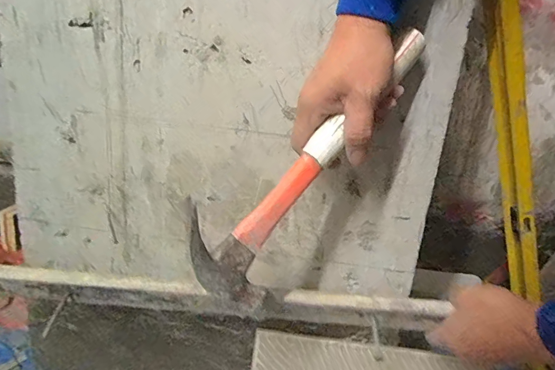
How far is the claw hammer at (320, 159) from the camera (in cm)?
33.4
